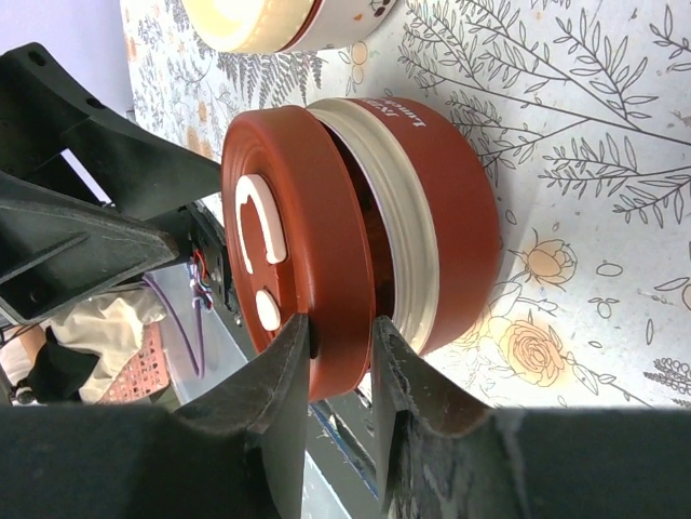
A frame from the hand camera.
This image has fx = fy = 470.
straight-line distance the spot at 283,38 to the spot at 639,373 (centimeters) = 17.5
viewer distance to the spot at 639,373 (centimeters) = 14.8
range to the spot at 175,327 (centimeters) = 76.4
